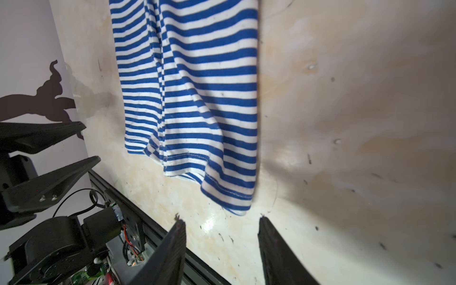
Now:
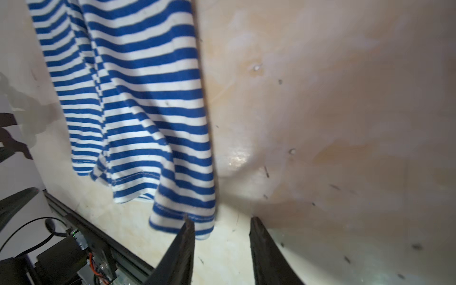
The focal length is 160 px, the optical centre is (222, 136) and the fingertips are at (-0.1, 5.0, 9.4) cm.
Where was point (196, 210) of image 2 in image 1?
[238, 188]
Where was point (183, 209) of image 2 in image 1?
[226, 186]
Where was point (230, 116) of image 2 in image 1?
[280, 108]
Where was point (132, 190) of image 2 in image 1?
[179, 167]
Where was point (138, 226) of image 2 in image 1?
[173, 203]
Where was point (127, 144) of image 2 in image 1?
[179, 128]
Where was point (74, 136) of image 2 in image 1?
[129, 119]
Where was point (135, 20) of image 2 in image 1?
[205, 24]
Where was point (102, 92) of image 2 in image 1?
[164, 82]
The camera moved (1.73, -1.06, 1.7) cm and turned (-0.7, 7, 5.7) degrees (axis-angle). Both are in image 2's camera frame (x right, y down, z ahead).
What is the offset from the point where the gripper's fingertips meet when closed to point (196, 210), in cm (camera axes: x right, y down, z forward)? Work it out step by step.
In image 1: (238, 188)
Lens distortion: small
With the camera's turn undone = (238, 188) rotated by (0.7, -7, -5.7) degrees = (223, 185)
Parallax in x = 223 - 196 = 27 px
Pixels from centre = 223 - 222 = 1 px
Depth = (focal length * move right - pixels from centre * move ahead) / parallax = (160 * 1.73 - 1 * 1.7) / 27 = (276.8 - 1.7) / 27 = 275.1 / 27 = 10.2 cm
Right of the camera: about -1.6 cm
Down from the camera: about 4.4 cm
Offset = (right, down, depth) - fingertips = (-1.6, 4.4, 10.2) - (-0.1, 5.0, 9.4) = (-1.5, -0.6, 0.8) cm
Between the fingers? maybe
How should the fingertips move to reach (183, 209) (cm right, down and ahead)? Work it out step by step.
In image 1: (226, 186)
Lens distortion: small
With the camera's turn undone = (226, 186) rotated by (0.7, -7, -5.7) degrees = (211, 184)
Parallax in x = 211 - 183 = 28 px
Pixels from centre = 211 - 222 = -11 px
Depth = (focal length * move right - pixels from centre * move ahead) / parallax = (160 * 1.73 - (-11) * 1.7) / 28 = (276.8 - (-18.7)) / 28 = 295.5 / 28 = 10.6 cm
Right of the camera: about -2.6 cm
Down from the camera: about 4.6 cm
Offset = (right, down, depth) - fingertips = (-2.6, 4.6, 10.6) - (-0.1, 5.0, 9.4) = (-2.5, -0.4, 1.2) cm
Between the fingers? maybe
